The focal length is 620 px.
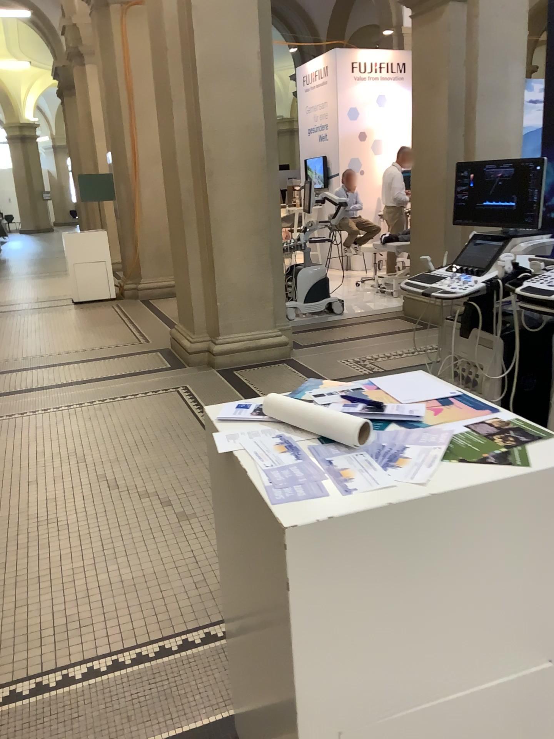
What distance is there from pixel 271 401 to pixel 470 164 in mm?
2571

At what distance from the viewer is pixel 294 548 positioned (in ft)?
3.10

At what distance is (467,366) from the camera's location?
347cm

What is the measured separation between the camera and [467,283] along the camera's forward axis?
3191 millimetres

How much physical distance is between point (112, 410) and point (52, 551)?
1804 millimetres

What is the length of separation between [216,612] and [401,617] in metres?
1.36

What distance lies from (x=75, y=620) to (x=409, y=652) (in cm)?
159

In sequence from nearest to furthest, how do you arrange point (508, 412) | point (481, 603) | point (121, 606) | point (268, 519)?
point (268, 519) < point (481, 603) < point (508, 412) < point (121, 606)

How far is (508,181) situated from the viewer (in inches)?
125

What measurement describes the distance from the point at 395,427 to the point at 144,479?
2.35 meters

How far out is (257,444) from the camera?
1245 mm

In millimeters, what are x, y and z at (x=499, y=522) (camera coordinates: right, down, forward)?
(383, 269, 1068)

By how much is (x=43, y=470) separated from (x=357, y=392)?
2629mm

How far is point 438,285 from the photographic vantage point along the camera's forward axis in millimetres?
3246

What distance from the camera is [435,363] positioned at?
3.84 meters

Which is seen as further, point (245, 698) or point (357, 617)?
point (245, 698)

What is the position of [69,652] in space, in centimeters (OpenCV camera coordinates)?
(-71, 97, 210)

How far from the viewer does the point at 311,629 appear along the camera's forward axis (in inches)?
39.0

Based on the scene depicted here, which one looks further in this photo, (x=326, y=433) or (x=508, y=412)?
(x=508, y=412)

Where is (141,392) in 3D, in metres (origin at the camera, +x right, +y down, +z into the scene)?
(-1.06, 0.20, 4.77)

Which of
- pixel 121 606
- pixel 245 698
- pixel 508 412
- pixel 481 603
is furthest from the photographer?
pixel 121 606

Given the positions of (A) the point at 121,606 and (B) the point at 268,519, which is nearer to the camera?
(B) the point at 268,519

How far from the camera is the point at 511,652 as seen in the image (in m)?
1.16
